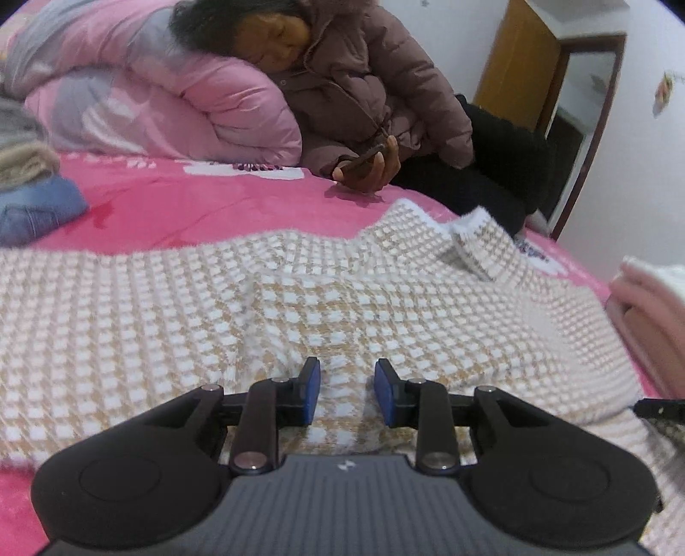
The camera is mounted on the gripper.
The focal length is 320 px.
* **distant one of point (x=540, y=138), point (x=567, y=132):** Point (x=567, y=132).
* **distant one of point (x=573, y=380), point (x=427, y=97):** Point (x=427, y=97).
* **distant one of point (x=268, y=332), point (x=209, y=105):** Point (x=209, y=105).
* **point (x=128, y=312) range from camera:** 6 in.
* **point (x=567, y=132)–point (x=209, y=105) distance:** 120 in.
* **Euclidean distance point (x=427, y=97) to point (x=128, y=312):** 26 in.
